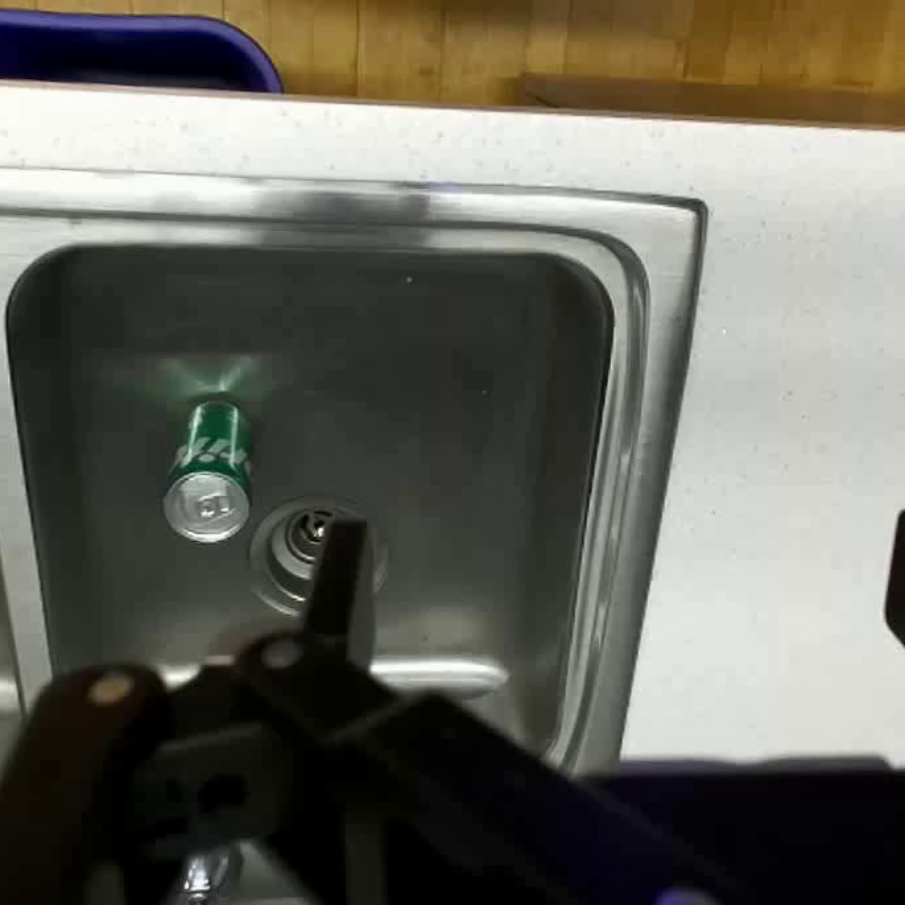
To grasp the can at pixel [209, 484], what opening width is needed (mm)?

54

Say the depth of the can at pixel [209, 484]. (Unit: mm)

644

